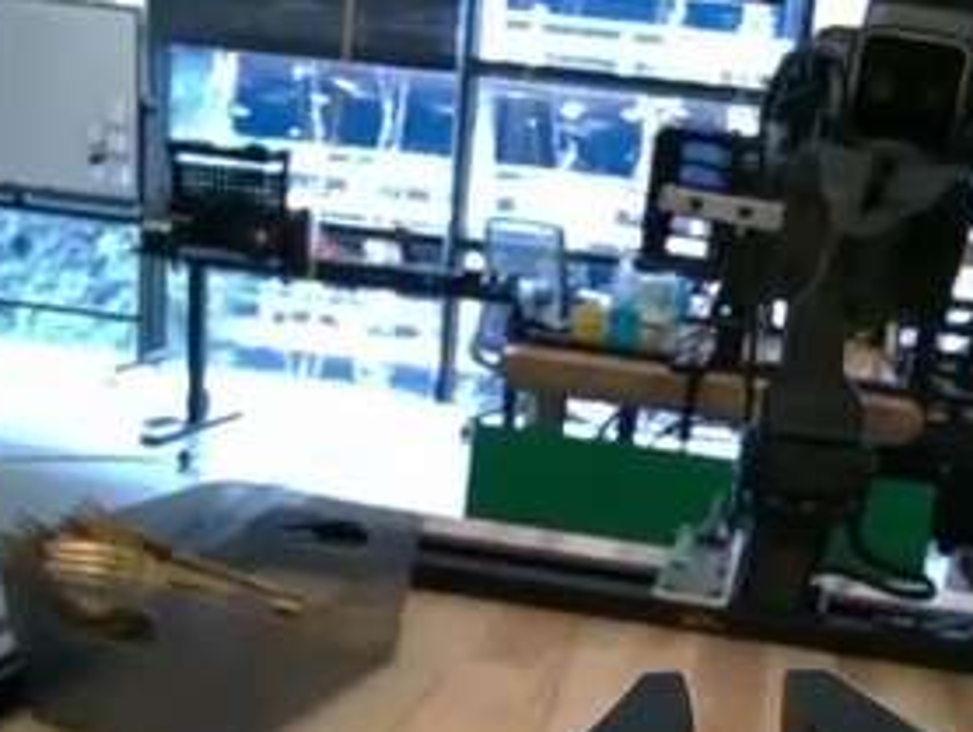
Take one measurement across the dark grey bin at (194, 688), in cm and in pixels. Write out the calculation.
Actual span ≈ 20.6 cm
Opposite edges: (23, 666), (407, 573)
Apparent span = √((407 - 23)² + (666 - 573)²) = 395 px
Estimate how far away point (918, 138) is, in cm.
44.2
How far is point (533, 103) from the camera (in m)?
4.10
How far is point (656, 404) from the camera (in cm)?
206.8
